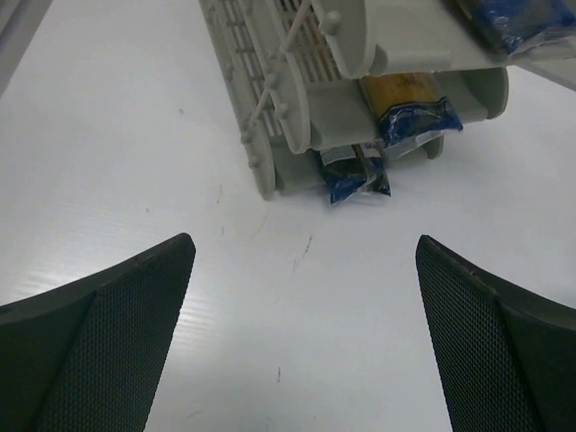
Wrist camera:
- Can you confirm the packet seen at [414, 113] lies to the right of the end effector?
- yes
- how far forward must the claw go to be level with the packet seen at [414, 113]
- 18.8 centimeters
